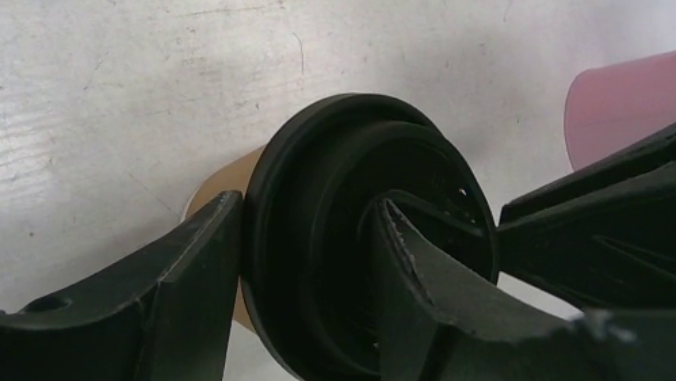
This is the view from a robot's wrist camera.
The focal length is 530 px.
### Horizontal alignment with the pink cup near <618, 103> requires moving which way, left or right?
right

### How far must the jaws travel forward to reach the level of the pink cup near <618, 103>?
about 17.2 cm

